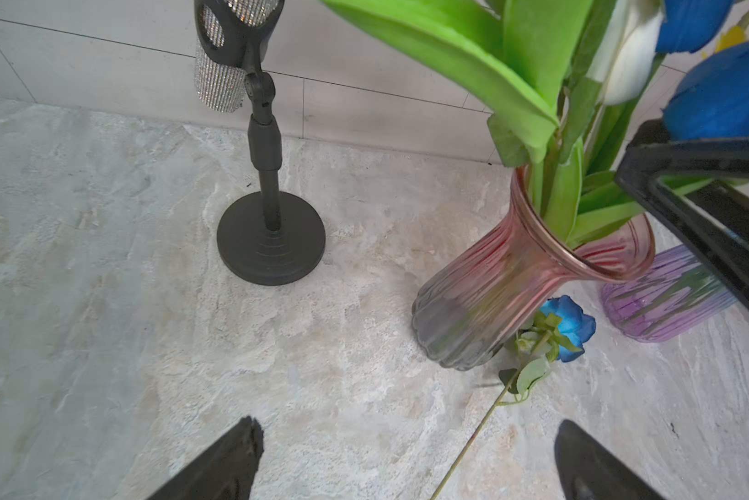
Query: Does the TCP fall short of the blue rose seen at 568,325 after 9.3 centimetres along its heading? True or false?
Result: true
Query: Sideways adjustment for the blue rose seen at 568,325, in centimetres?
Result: My estimate is 18.4 centimetres to the right.
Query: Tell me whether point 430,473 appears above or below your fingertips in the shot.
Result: In the shot, point 430,473 is below the fingertips.
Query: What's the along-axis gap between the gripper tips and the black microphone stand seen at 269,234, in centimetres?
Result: The black microphone stand seen at 269,234: 24.6 centimetres.
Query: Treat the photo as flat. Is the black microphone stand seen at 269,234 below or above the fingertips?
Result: The black microphone stand seen at 269,234 appears above the fingertips in the photo.
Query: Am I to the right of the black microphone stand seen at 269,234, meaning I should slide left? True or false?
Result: true
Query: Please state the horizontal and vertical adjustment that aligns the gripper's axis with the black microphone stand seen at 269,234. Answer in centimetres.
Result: Shift 15.2 centimetres to the left and 4.6 centimetres down.
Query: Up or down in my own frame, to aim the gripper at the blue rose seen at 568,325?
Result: To aim directly at the blue rose seen at 568,325, the end effector must shift, in its own frame, down.
